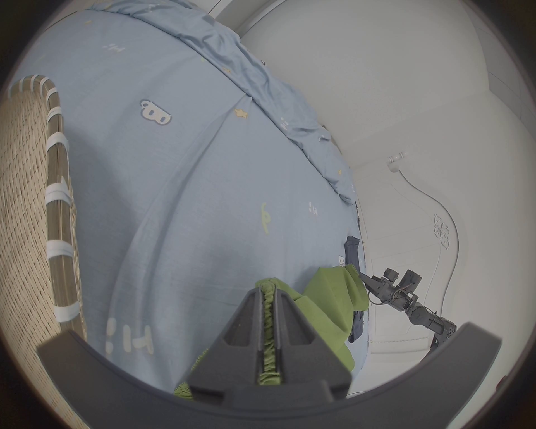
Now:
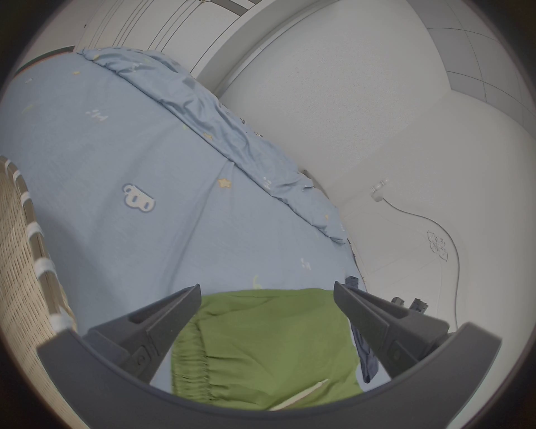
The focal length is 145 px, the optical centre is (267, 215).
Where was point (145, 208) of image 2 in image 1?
[161, 121]
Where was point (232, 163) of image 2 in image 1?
[250, 98]
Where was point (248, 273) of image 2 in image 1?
[257, 198]
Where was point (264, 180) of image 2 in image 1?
[281, 120]
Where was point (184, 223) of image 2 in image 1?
[199, 139]
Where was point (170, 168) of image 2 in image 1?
[188, 91]
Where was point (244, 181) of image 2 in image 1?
[261, 117]
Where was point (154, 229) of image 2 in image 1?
[168, 139]
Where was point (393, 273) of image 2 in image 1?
[392, 245]
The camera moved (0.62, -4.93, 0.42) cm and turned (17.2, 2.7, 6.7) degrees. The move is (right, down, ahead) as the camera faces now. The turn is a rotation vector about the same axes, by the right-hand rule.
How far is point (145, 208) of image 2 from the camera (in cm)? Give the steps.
Same point in image 1: (161, 121)
Lens distortion: too large to triangulate
Depth ≈ 15.6 cm
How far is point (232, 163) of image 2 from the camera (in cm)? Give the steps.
Same point in image 1: (250, 98)
Lens distortion: too large to triangulate
Depth ≈ 40.1 cm
